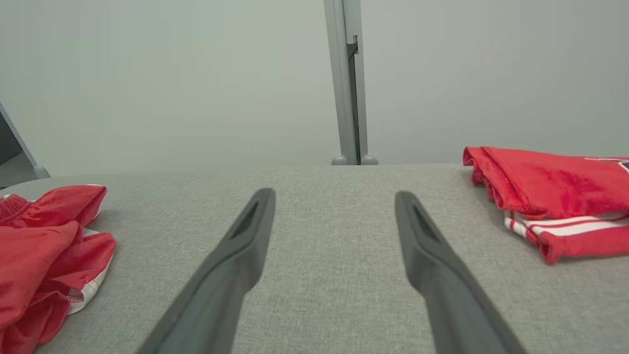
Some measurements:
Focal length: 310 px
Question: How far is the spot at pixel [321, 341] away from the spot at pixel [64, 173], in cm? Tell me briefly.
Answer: About 113.8 centimeters apart.

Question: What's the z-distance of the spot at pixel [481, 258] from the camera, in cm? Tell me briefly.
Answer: It's about 23.3 centimeters away.

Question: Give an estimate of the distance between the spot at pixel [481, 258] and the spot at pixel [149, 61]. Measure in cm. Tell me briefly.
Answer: About 79.8 centimeters, straight-line.

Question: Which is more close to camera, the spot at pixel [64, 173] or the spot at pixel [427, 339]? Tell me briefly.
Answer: The spot at pixel [427, 339] is in front.

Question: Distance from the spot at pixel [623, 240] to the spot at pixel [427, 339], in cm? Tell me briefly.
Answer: ~18.4 centimeters

